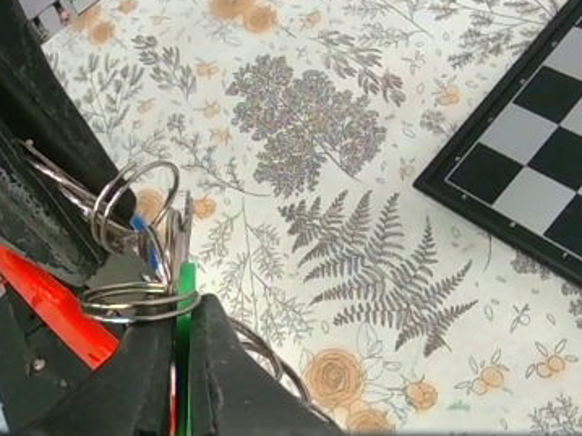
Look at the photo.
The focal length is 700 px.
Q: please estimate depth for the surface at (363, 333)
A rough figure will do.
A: ~48 centimetres
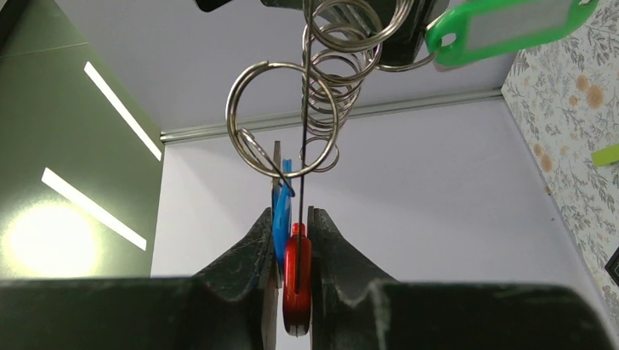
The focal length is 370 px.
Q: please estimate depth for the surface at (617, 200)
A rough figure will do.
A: ~61 centimetres
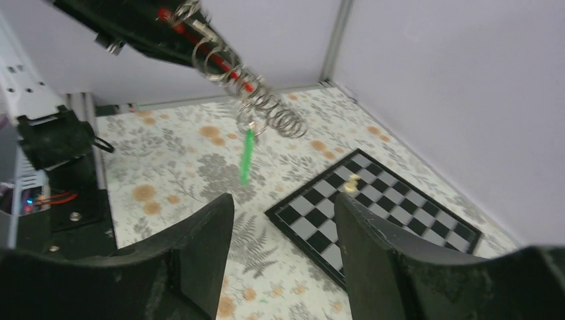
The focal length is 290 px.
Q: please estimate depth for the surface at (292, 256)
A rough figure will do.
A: ~48 centimetres
